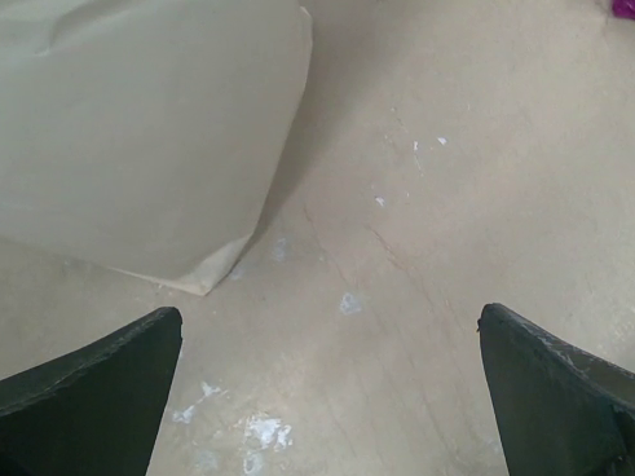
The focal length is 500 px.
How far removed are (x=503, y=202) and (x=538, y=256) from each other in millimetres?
50

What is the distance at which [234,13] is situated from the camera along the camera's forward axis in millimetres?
215

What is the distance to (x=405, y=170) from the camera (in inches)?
15.85

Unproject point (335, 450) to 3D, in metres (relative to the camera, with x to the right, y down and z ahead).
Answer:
(0.014, 0.155, 0.368)

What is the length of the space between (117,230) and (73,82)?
4.31 inches

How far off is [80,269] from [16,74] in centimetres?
26.9

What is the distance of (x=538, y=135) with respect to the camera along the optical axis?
39.7cm

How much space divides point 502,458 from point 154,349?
0.31 metres

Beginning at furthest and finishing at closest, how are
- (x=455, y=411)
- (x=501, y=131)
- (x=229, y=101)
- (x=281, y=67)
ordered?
(x=501, y=131) → (x=455, y=411) → (x=281, y=67) → (x=229, y=101)

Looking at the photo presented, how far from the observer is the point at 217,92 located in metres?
0.24

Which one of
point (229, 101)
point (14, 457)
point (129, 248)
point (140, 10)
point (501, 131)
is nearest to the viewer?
point (14, 457)

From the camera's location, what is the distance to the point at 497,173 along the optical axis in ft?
1.29

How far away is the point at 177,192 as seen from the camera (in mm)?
281

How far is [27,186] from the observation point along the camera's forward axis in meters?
0.22

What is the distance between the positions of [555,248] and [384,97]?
0.18 metres

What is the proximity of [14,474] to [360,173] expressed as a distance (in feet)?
1.14

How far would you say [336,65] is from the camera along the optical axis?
42.6cm

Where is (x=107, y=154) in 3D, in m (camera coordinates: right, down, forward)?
(-0.090, -0.036, 0.223)

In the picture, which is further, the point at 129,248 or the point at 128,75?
the point at 129,248

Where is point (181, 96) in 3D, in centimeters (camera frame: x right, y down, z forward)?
(-5.9, -6.2, 22.5)

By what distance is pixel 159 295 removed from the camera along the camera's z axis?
1.325ft

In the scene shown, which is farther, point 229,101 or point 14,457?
point 229,101
